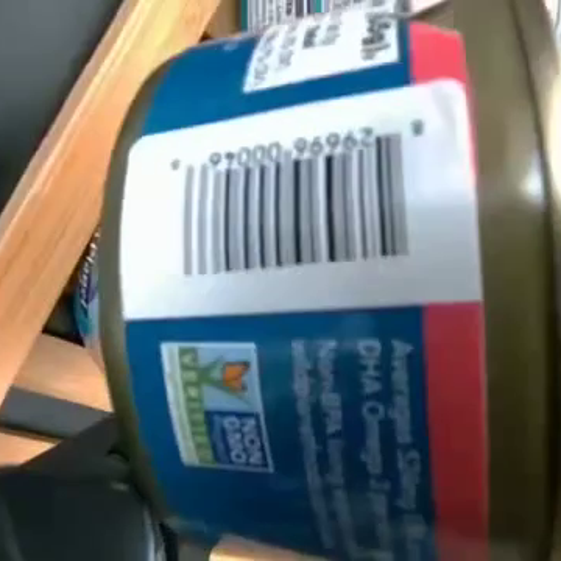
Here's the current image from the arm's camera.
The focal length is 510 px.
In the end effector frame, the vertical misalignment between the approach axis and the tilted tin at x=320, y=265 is 4 cm up.
